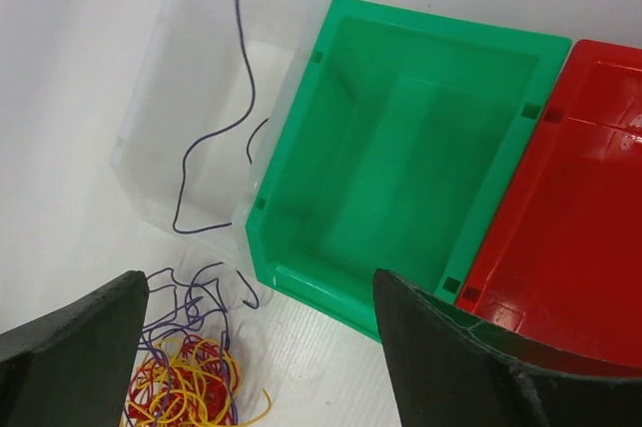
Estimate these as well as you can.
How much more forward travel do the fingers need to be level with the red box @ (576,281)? About 2.1 inches.
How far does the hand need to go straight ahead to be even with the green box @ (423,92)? About 6.8 inches.
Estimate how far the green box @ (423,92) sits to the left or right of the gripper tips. Right: 4.4 inches.
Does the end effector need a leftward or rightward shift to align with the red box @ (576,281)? Right.
